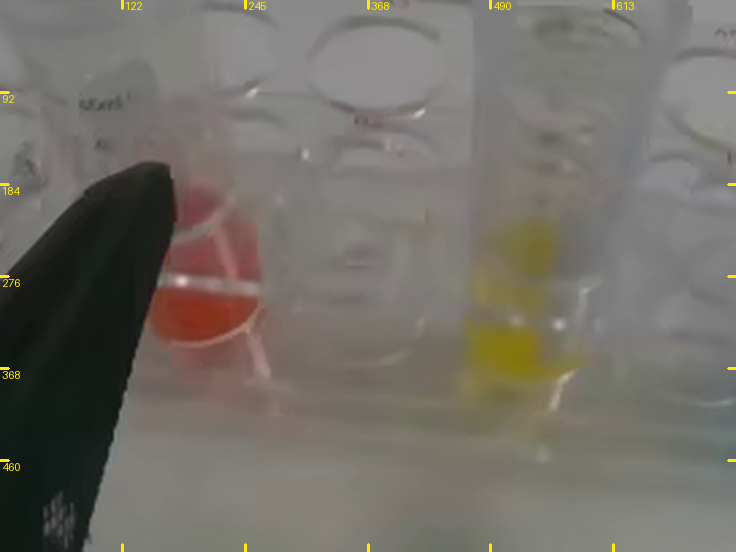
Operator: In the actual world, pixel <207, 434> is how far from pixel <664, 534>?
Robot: 10.9 cm
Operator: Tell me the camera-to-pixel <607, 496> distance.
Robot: 20.3 cm
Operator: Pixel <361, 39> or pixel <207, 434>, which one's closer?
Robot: Pixel <207, 434>
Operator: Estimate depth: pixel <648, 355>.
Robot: 21.9 cm
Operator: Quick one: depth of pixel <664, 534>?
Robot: 19.7 cm
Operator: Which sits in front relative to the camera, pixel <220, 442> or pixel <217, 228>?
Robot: Pixel <217, 228>
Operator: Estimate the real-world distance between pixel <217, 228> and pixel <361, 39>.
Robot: 13.7 cm
